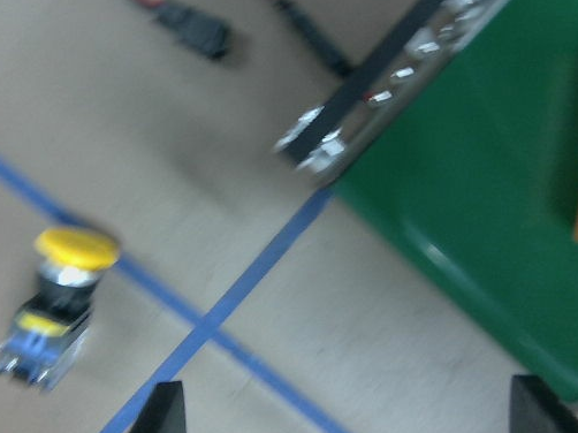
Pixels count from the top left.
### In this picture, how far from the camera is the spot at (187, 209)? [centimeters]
28.5 centimeters

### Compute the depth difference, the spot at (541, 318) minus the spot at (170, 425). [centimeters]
12.8 centimeters

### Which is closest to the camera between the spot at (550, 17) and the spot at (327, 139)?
the spot at (550, 17)

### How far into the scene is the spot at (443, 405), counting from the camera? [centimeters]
31.1 centimeters

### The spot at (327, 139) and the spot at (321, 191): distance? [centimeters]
2.8 centimeters

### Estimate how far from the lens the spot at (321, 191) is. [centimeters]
28.7 centimeters

